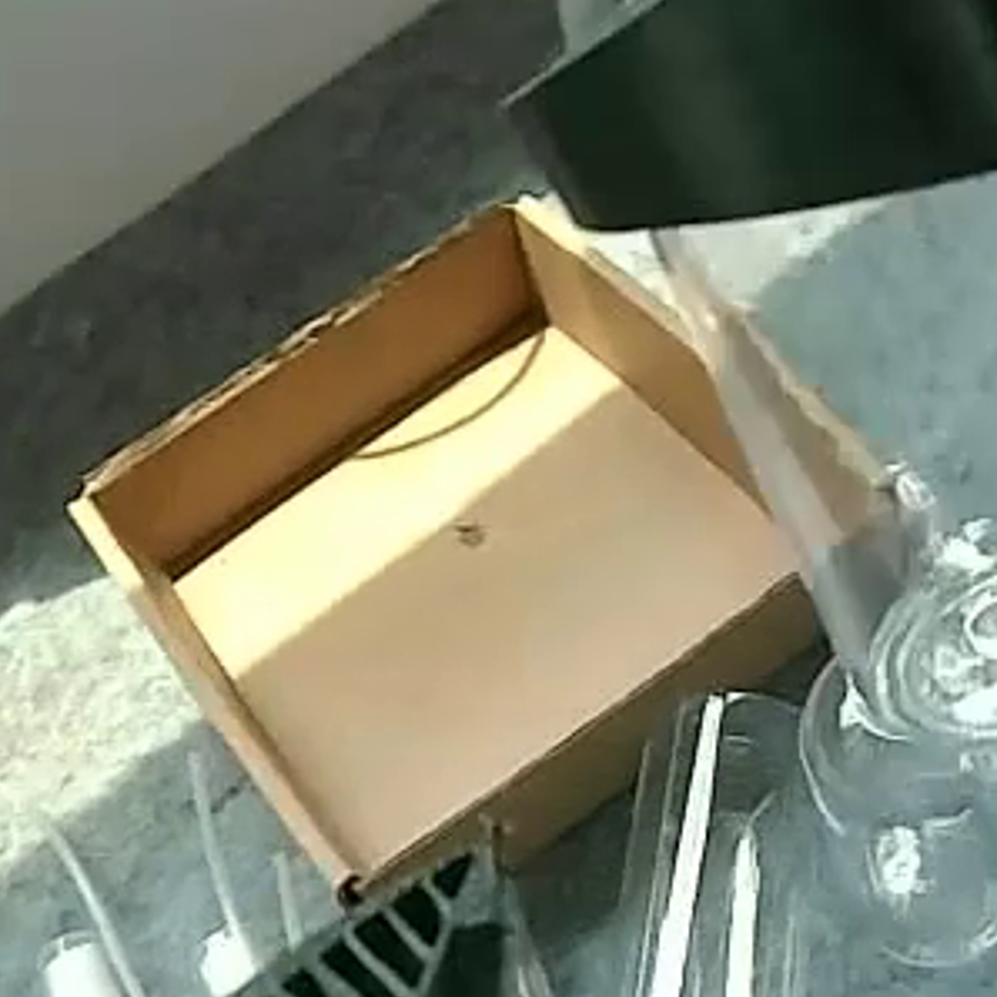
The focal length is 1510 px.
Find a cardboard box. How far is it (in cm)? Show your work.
Position in the image: (453, 536)
Endpoints: (216, 726), (711, 394)
Apparent size = √((711 − 216)² + (726 − 394)²) = 596 px
Physical size ≈ 15.1 cm
Depth = focal length × physical size / apparent size = 1510 × 15.1 / 596 = 38.3 cm
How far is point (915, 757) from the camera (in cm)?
34.2
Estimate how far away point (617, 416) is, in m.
0.408
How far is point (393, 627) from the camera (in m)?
0.391
